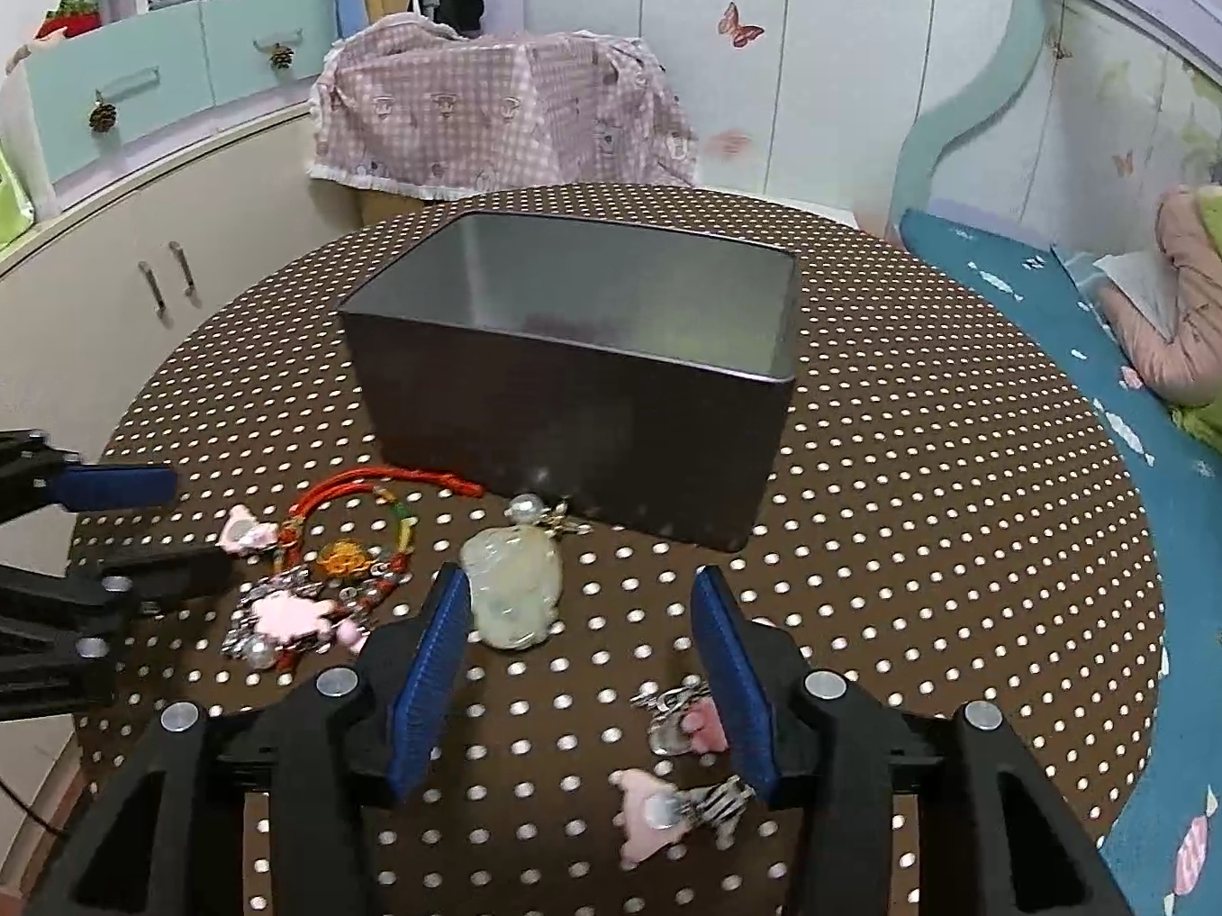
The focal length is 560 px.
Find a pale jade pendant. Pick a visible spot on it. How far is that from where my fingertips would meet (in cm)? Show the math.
Where the fingertips would meet: at (582, 593), depth ≈ 12.9 cm
Pale jade pendant: at (511, 587), depth ≈ 15.8 cm
Forward = object depth - fingertip depth = 15.8 - 12.9 = 2.9 cm
Right of the fingertips ≈ -2.1 cm
Down from the fingertips ≈ 0.7 cm
Straight-line distance = √(forward² + right² + down²) = √(2.9² + (-2.1)² + 0.7²) = 3.6 cm
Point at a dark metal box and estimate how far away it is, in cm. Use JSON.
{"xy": [579, 385], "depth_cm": 15.0}
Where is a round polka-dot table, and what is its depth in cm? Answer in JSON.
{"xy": [939, 536], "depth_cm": 17.4}
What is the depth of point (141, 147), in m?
0.643
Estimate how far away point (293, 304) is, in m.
0.317
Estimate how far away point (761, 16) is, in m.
1.096
